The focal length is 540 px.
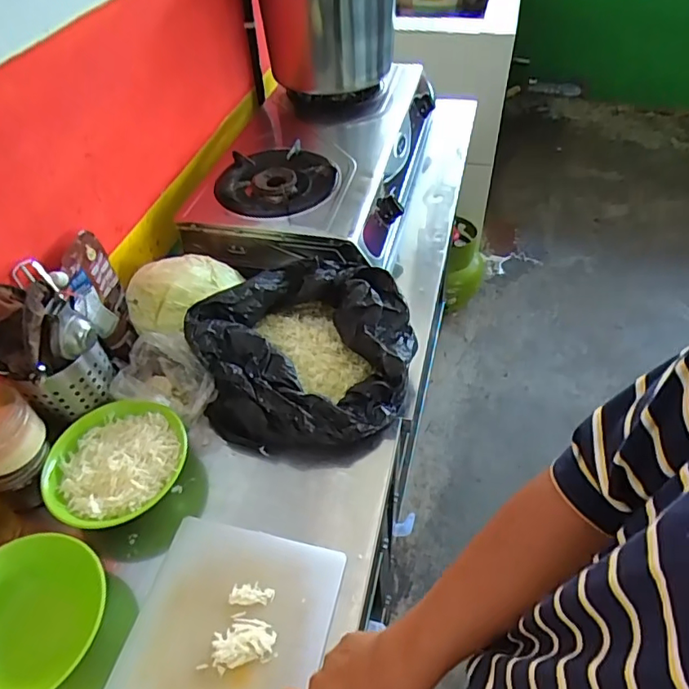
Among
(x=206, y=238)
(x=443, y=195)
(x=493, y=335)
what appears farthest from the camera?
(x=493, y=335)

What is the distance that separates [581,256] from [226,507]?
186.3 cm

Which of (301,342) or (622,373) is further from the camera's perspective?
(622,373)

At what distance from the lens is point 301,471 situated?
0.708 metres

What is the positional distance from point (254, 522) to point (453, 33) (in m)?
1.328

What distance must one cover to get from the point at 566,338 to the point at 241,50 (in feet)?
4.420

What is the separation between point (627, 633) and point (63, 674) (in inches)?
21.96

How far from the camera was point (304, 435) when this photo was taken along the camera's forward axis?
2.264 feet

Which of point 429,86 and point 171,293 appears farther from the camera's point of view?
point 429,86

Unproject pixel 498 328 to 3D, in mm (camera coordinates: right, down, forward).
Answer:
(531, -55, 1853)

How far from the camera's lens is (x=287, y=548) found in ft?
2.069

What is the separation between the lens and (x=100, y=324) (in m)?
0.787

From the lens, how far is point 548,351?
175.4 centimetres

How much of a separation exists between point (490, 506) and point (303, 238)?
3.172 feet

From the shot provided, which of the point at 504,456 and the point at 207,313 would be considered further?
the point at 504,456

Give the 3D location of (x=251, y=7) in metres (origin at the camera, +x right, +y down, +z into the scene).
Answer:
(-0.183, -0.665, 1.061)

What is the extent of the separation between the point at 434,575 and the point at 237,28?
4.339 ft

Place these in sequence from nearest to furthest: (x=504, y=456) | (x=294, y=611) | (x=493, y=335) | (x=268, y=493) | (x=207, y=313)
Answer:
(x=294, y=611) → (x=268, y=493) → (x=207, y=313) → (x=504, y=456) → (x=493, y=335)

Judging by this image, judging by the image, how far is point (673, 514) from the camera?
0.250 meters

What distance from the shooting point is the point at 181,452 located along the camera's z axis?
0.667 metres

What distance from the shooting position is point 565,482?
1.262 feet

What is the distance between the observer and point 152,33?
87.2cm

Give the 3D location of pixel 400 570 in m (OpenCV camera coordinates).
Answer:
(0.140, 0.566, 1.347)
